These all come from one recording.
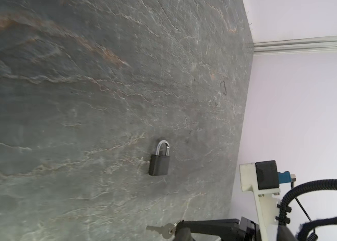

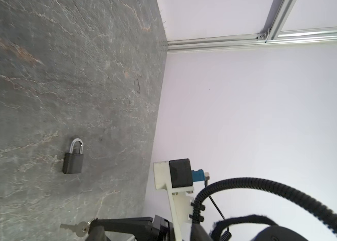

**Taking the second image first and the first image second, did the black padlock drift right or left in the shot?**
right

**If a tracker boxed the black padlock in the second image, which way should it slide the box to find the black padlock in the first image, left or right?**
right

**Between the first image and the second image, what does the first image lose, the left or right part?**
right

